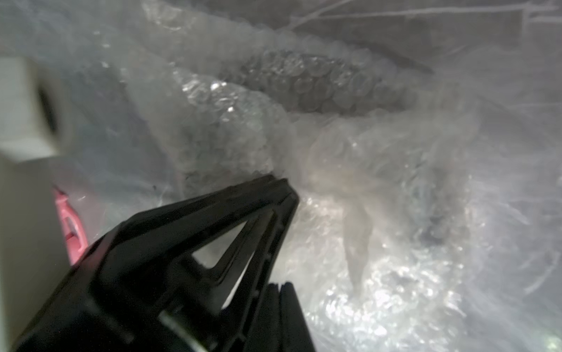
Depth estimate for point <300, 166>, please. Around 13.9 centimeters.
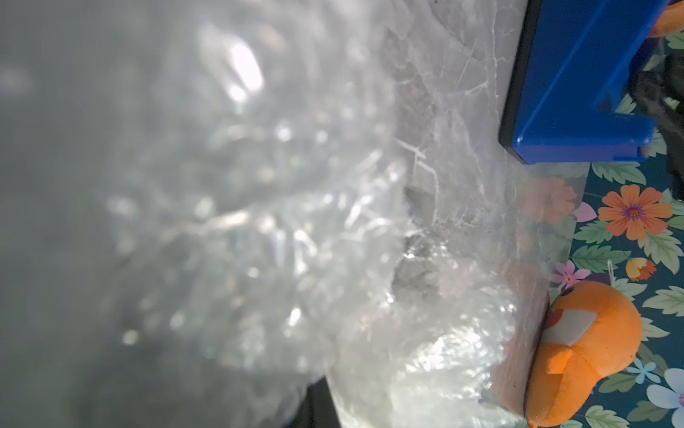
Depth estimate for point <676, 103>, please. Around 19.9 centimeters.
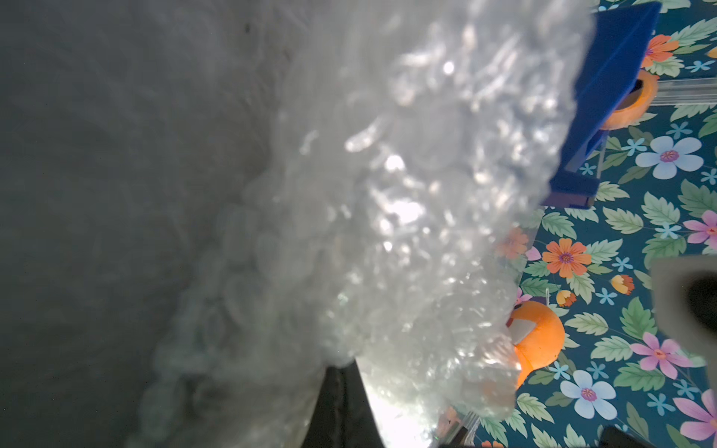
Depth estimate for point <378, 420>, please. Around 10.9 centimeters.
